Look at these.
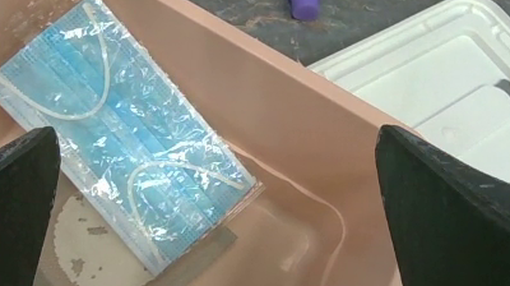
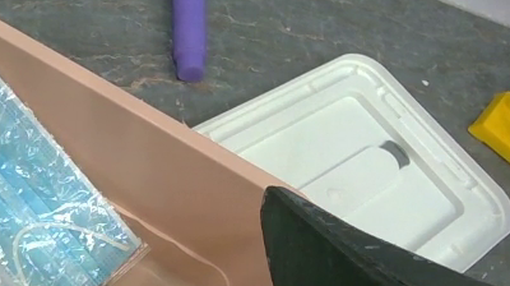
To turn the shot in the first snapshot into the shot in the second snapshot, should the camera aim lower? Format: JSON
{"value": "no"}
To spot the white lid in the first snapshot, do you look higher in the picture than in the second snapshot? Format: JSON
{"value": "yes"}
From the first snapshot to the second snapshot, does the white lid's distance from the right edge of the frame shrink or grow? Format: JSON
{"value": "grow"}
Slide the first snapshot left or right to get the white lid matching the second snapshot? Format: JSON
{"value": "left"}
